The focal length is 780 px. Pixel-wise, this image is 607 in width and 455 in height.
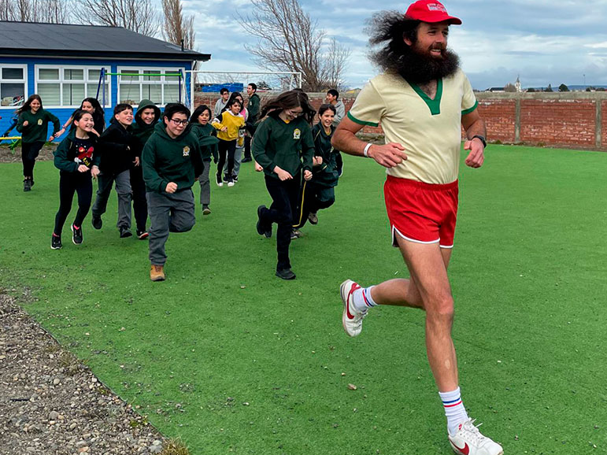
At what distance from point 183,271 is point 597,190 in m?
8.71

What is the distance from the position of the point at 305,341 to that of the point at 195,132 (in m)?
5.31

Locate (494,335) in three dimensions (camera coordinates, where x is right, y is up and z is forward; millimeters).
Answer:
(1339, -758, 5453)

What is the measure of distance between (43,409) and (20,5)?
52.2 m

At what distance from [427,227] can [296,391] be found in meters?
1.28

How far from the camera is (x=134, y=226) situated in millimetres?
9925

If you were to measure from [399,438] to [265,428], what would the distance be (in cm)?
67

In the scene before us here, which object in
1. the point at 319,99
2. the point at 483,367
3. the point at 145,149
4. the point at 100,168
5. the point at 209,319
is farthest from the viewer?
the point at 319,99

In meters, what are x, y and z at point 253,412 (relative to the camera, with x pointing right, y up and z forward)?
(-0.27, -0.98, 4.14)

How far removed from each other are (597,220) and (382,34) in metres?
7.11

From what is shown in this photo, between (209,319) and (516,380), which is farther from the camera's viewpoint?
(209,319)

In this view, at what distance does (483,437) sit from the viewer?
3.51 meters

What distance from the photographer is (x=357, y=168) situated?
674 inches

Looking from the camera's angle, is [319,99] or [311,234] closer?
[311,234]

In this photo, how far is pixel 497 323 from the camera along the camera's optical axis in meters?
5.75

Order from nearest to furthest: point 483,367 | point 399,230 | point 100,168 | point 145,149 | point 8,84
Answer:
1. point 399,230
2. point 483,367
3. point 145,149
4. point 100,168
5. point 8,84

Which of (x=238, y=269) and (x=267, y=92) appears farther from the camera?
(x=267, y=92)

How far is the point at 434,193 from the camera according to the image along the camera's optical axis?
12.8 ft

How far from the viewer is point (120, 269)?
7424 millimetres

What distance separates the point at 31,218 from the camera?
33.8 ft

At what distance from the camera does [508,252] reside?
323 inches

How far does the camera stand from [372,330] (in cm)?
552

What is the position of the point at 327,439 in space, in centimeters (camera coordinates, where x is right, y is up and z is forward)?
(12, -104, 382)
